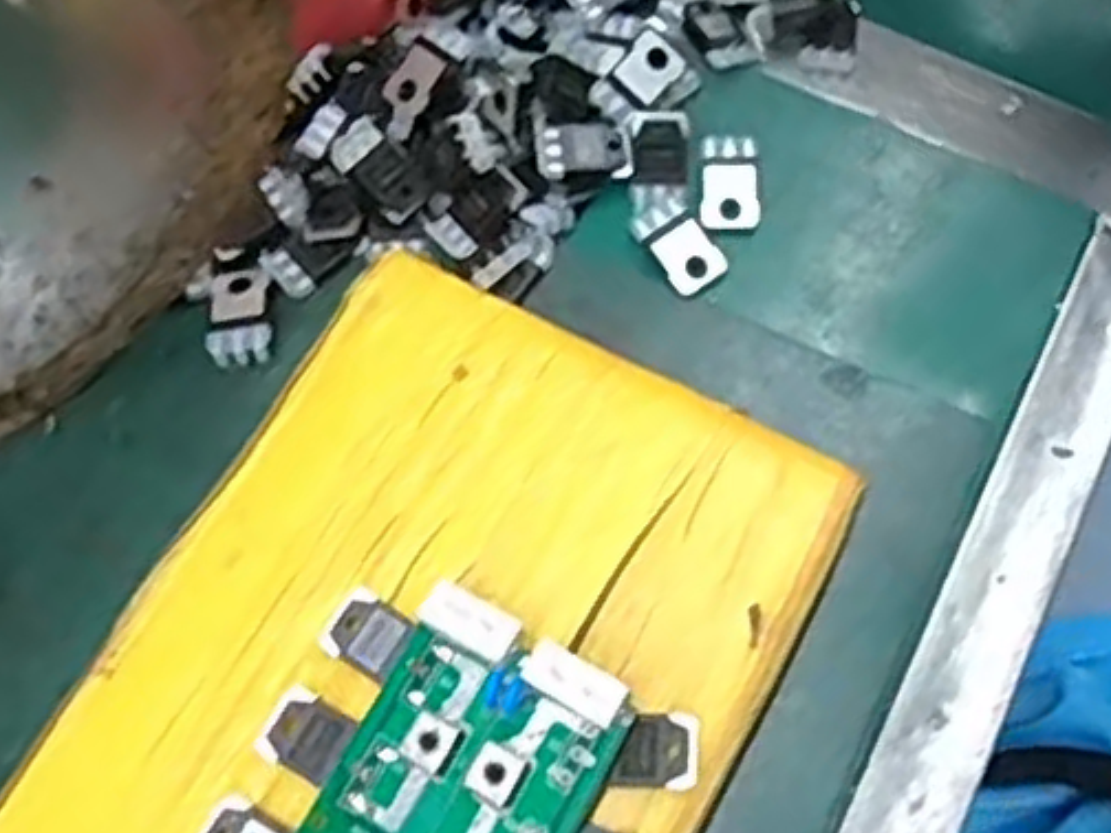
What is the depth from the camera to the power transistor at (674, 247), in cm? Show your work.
Edges: (639, 204), (701, 293)
Physical size across the line of sight ~ 3.0 cm
Size in the image = sqrt((701 - 639)**2 + (293 - 204)**2) = 108 px
Focal length ~ 1260 px
Distance = focal length * physical size / size in the image = 1260 * 3.0 / 108 = 35.0 cm
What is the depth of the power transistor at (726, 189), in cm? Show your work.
Edges: (730, 134), (730, 232)
Physical size across the line of sight ~ 2.7 cm
Size in the image = 232 - 134 = 98 px
Distance = focal length * physical size / size in the image = 1260 * 2.7 / 98 = 34.7 cm
